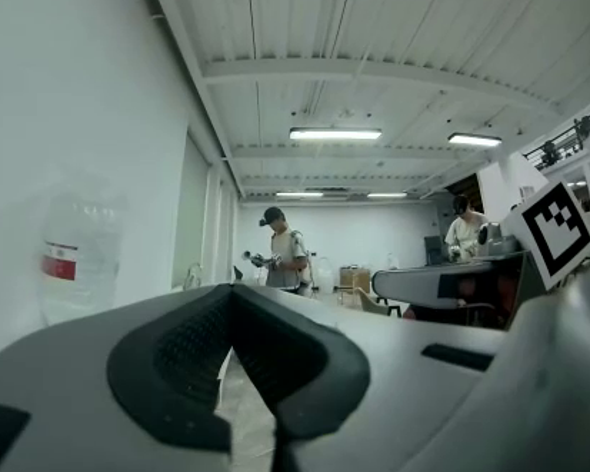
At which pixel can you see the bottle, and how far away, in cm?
(80,256), 43.3 cm

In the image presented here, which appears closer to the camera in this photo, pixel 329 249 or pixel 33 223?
pixel 33 223

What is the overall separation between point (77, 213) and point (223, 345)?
2.211ft

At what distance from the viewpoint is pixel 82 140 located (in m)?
0.54

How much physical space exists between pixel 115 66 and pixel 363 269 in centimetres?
657.0

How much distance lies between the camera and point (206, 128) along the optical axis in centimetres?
237.6

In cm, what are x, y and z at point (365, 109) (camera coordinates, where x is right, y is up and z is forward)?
(102.6, 161.7, 263.1)

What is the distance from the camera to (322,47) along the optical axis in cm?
155.8

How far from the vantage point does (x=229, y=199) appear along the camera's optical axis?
4.67 meters

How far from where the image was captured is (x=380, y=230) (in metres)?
6.44

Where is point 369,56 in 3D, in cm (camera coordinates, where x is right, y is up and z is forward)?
(85.5, 167.1, 170.6)

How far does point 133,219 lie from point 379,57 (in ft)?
8.46

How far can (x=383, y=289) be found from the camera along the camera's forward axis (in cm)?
20.2

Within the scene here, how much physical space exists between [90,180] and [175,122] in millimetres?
1120

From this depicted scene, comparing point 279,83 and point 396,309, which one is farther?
point 396,309

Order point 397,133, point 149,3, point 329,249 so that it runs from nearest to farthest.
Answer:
point 149,3 → point 397,133 → point 329,249

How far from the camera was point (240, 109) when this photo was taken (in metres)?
2.38

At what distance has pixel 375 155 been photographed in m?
3.87
